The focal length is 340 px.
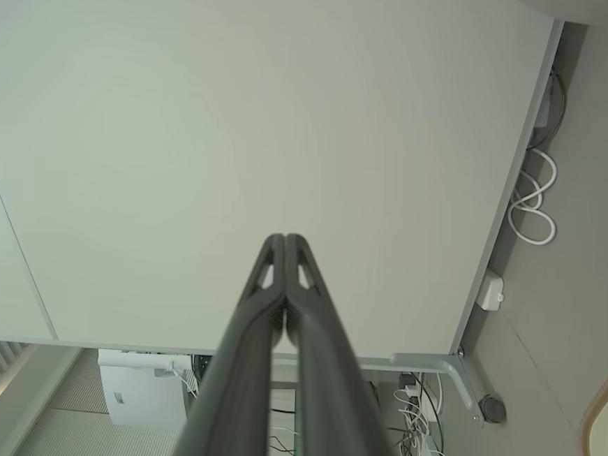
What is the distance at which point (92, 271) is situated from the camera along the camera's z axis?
2.869ft

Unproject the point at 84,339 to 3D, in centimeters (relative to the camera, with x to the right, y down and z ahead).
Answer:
(-66.3, 33.7, 98.7)

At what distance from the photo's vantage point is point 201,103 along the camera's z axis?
0.672 metres

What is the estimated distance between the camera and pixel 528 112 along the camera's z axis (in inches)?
27.04

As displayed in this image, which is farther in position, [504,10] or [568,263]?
[568,263]

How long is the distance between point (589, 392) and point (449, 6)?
734mm

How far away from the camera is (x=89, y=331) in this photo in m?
0.985

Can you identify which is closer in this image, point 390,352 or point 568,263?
point 568,263

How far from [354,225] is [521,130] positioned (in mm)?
391

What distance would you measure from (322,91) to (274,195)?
0.798 ft

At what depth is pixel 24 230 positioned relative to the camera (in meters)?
0.813

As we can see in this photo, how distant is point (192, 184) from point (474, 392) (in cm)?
90.1

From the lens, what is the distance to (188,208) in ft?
2.584

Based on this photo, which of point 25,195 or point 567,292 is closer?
point 567,292

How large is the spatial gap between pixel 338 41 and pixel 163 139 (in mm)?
399

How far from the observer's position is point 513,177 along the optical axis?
0.754 m

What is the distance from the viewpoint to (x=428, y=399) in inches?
52.30

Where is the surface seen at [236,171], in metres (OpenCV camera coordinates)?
(-0.149, -0.124, 0.743)

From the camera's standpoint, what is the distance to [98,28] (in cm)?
60.2

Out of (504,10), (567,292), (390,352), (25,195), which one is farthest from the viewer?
(390,352)

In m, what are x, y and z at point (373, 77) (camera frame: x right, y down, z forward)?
(0.131, -0.287, 0.653)

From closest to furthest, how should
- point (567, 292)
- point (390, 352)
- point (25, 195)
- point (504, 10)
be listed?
point (504, 10) < point (567, 292) < point (25, 195) < point (390, 352)

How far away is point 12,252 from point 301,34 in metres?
0.898
